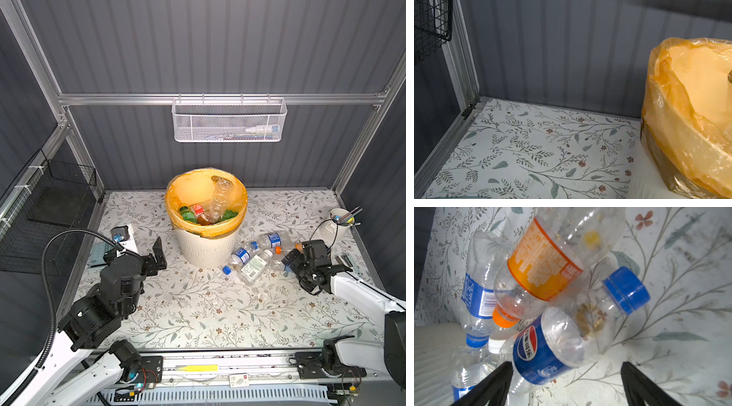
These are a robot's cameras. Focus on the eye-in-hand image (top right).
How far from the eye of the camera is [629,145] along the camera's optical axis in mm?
589

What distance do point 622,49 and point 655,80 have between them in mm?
388

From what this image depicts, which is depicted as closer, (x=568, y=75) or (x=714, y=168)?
(x=714, y=168)

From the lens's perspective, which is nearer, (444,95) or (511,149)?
(511,149)

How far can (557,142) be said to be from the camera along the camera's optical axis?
58.7 cm

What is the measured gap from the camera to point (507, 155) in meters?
0.548

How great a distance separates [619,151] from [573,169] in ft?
0.409

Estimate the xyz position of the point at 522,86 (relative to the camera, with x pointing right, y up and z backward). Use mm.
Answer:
(-136, 28, -714)

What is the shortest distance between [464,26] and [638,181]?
1.786 feet

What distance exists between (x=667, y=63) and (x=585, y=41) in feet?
1.292

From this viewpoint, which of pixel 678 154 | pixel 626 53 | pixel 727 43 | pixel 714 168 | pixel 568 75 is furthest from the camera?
pixel 568 75

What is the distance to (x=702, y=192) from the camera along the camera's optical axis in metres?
0.192

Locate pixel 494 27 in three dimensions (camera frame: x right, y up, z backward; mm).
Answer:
(-181, 156, -633)

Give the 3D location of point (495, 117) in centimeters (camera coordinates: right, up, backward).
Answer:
(-19.3, -4.6, -64.8)

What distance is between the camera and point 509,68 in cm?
68.7

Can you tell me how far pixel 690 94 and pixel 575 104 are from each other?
15.51 inches

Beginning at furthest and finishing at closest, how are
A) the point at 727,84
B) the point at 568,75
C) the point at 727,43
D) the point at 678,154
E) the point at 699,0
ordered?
the point at 568,75
the point at 699,0
the point at 727,84
the point at 727,43
the point at 678,154

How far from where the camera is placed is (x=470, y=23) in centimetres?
63.7

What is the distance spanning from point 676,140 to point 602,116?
0.475 m

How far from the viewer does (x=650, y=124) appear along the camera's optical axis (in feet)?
0.810

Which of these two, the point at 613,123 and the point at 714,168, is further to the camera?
the point at 613,123

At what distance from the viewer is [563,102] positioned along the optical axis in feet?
2.359

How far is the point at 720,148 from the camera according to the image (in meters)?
0.168
